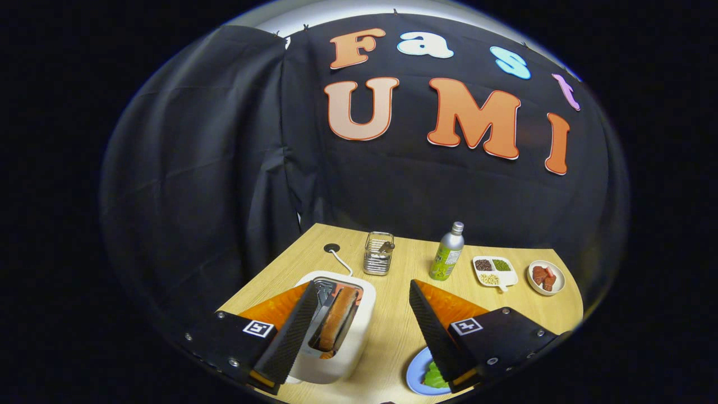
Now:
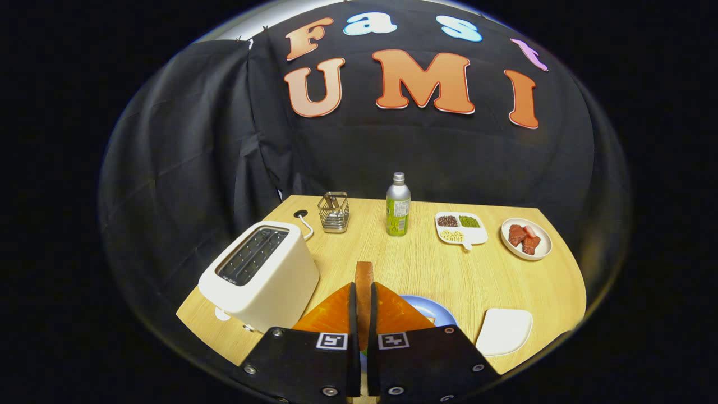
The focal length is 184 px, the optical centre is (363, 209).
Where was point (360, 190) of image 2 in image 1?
[391, 226]
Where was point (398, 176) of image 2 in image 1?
[458, 226]
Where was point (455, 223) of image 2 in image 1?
[490, 267]
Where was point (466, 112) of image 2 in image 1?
[510, 157]
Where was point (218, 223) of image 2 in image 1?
[229, 242]
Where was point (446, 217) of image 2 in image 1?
[481, 261]
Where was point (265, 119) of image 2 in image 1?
[295, 133]
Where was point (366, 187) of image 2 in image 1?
[398, 223]
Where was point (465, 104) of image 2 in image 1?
[511, 149]
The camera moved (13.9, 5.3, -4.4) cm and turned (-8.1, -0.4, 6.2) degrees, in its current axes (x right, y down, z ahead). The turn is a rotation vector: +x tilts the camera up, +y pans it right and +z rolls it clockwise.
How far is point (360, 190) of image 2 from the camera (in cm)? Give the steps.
In image 1: (391, 226)
Lens distortion: small
Corrected for the turn = (391, 226) rotated by (8.1, 0.4, -6.2) degrees = (393, 197)
Shift in x = 393 - 360 = 33 px
Pixels from centre = 393 - 363 = 30 px
Depth = (focal length · move right - pixels from centre · move ahead) / shift = (184 · 13.9 - 30 · (-4.4)) / 33 = (2557.6 - (-132)) / 33 = 2689.6 / 33 = 81.5 cm
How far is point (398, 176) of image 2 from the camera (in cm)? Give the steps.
In image 1: (458, 226)
Lens distortion: too large to triangulate
Depth by eye ≈ 42.7 cm
